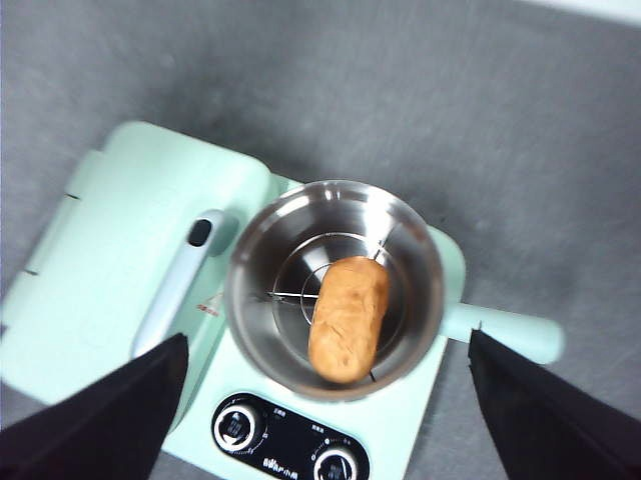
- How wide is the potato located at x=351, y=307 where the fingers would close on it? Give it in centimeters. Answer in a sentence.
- A grasp on the potato located at x=351, y=307 requires a jaw opening of about 4.6 centimeters.
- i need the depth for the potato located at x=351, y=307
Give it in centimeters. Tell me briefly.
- The depth of the potato located at x=351, y=307 is 30.4 centimeters.
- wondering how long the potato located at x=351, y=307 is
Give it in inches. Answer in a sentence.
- Based on the photo, the length of the potato located at x=351, y=307 is estimated at 3.4 inches.
